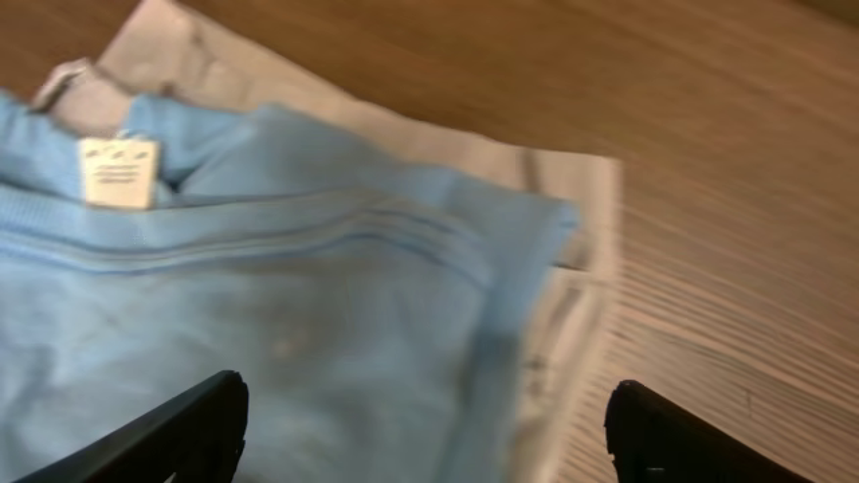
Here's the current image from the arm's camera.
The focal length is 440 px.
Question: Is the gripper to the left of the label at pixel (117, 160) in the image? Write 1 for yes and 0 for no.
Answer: 0

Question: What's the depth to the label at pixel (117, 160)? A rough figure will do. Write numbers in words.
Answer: one hundred fifty millimetres

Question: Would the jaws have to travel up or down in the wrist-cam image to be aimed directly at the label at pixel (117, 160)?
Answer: up

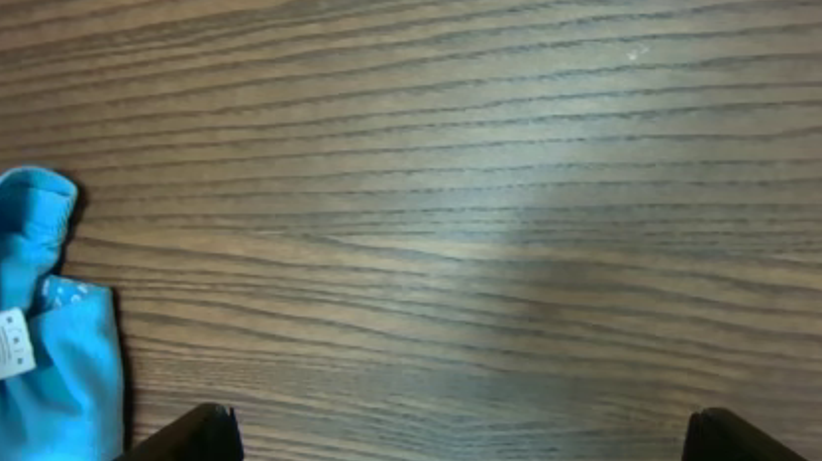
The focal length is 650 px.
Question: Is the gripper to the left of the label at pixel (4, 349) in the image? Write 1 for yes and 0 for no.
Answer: 0

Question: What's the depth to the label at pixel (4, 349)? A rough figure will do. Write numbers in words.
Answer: two hundred seventy-two millimetres

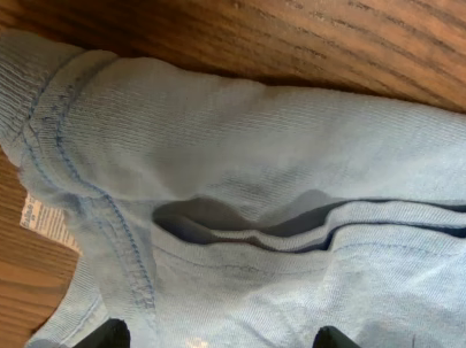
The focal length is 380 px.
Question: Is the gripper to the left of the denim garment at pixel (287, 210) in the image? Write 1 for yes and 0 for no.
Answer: 1

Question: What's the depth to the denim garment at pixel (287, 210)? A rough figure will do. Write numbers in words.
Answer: one hundred twenty-eight millimetres

